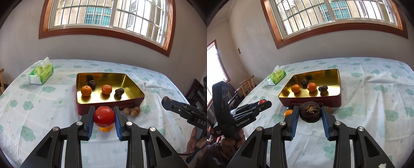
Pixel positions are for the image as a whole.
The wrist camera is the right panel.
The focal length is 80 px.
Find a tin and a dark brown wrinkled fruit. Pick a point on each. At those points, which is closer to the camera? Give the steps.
Tin: pixel (336, 102), depth ≈ 23.0 cm
Dark brown wrinkled fruit: pixel (310, 113), depth ≈ 11.0 cm
Compare the depths: 11.0 < 23.0
Closer to the camera: dark brown wrinkled fruit
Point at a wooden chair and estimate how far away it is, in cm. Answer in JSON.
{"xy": [247, 84], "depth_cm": 113.8}
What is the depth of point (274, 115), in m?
0.29
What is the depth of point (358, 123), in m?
0.17
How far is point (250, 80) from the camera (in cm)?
113.5
